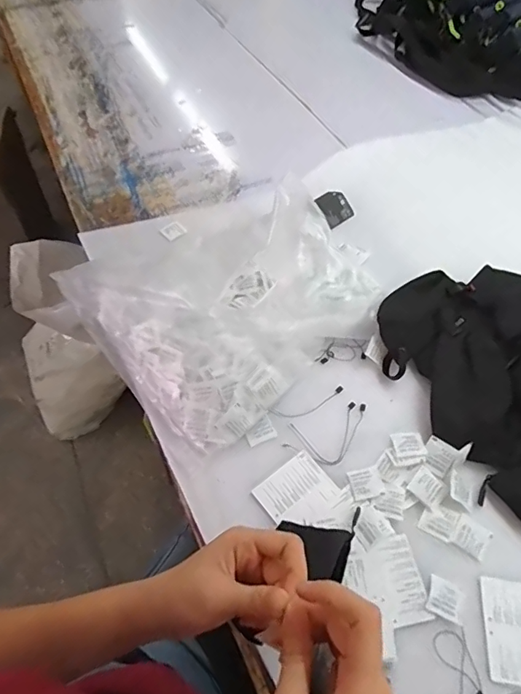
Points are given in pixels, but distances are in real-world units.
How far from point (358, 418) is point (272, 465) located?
13.8 cm

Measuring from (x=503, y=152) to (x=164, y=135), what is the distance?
0.785m

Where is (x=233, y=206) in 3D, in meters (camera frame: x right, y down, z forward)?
(-0.053, -0.272, 0.926)

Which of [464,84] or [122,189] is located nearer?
[122,189]

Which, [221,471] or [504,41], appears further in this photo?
[504,41]

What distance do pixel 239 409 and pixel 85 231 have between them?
19.65 inches

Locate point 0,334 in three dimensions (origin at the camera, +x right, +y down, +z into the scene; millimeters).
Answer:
(-952, -46, 1757)

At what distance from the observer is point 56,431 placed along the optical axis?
1395mm

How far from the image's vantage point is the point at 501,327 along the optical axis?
718 millimetres

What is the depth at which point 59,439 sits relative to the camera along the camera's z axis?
4.726 ft

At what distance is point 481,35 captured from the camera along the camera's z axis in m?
1.221

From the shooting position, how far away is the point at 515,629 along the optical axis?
1.700ft

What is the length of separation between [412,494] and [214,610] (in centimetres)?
35.4

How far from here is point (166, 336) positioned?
0.660 metres

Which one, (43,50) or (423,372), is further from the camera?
(43,50)

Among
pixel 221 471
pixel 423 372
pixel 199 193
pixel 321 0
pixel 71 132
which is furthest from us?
pixel 321 0

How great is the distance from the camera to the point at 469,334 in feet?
2.301

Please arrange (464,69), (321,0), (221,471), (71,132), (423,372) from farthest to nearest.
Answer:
(321,0)
(464,69)
(71,132)
(423,372)
(221,471)

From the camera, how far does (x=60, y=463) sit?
1502 millimetres

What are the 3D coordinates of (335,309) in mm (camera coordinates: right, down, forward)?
(111, -56, 706)

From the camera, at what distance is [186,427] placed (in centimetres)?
63.8

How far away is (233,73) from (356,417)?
3.290 feet

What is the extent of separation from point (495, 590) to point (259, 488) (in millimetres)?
290
